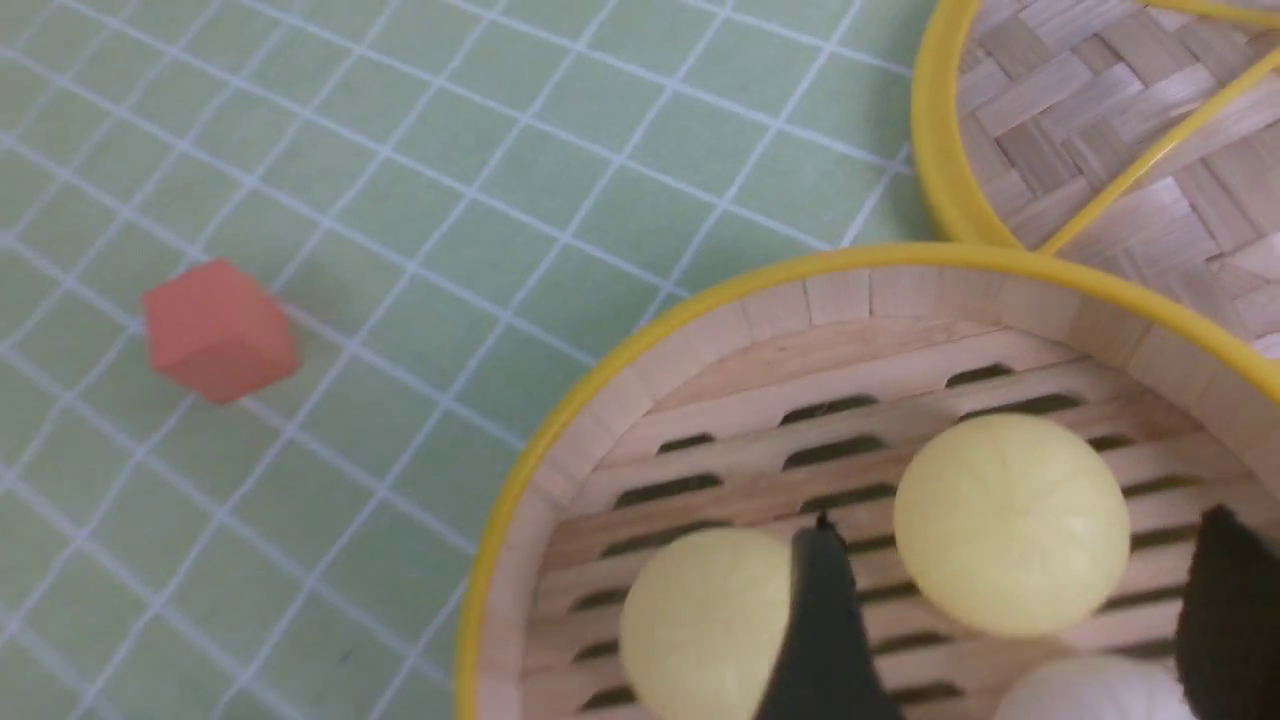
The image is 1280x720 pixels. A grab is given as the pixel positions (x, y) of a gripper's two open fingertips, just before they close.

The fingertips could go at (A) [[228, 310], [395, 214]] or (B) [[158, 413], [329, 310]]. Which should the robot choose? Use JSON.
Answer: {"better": "B", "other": "finger_hits_object"}

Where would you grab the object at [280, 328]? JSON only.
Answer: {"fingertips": [[222, 441], [262, 256]]}

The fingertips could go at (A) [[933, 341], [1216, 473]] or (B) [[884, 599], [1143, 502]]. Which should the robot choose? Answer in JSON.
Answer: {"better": "B", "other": "misses"}

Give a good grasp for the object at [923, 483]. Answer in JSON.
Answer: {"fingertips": [[864, 466], [1157, 609]]}

